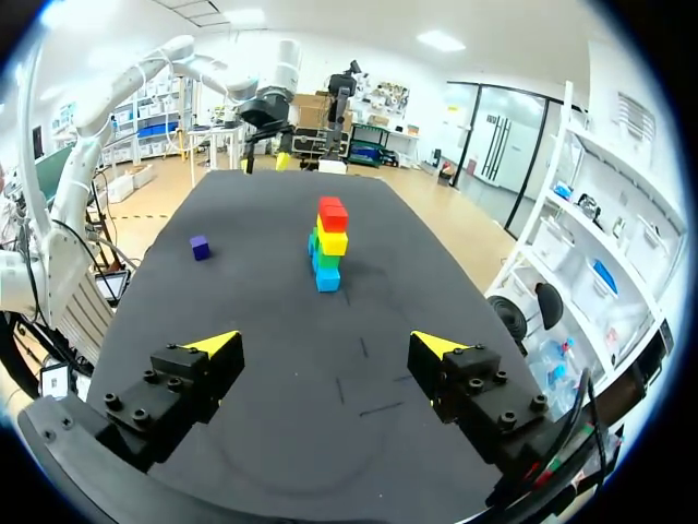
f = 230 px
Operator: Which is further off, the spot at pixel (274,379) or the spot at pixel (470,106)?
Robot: The spot at pixel (470,106)
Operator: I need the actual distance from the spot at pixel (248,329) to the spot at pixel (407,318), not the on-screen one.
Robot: About 0.8 feet
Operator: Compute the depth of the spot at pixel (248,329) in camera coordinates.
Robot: About 0.9 feet
